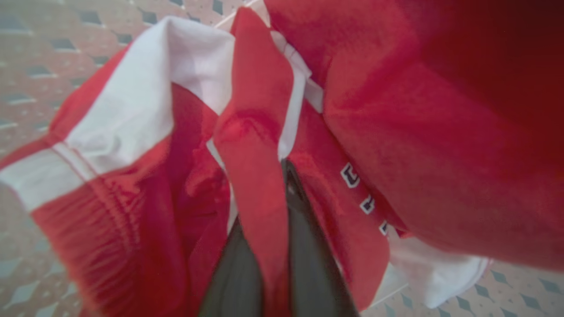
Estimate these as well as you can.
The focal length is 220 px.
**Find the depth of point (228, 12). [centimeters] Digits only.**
10.0

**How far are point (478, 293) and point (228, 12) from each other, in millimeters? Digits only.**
198

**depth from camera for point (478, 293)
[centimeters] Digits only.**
11.4

